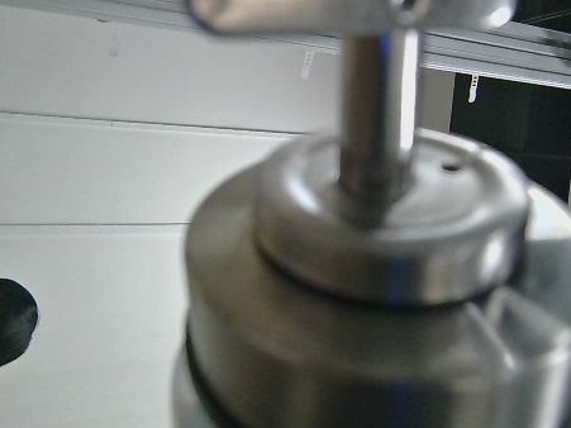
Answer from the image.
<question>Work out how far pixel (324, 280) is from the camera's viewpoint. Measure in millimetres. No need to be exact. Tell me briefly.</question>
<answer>Somewhere near 128 millimetres.</answer>
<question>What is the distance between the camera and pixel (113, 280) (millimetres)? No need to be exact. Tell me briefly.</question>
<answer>Roughly 2452 millimetres.</answer>
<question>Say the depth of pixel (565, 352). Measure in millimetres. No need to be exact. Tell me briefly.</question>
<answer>Around 121 millimetres.</answer>
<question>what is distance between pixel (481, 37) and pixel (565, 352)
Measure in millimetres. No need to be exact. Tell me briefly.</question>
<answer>Around 574 millimetres.</answer>
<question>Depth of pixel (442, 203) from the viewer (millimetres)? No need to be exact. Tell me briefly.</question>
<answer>Close to 136 millimetres.</answer>
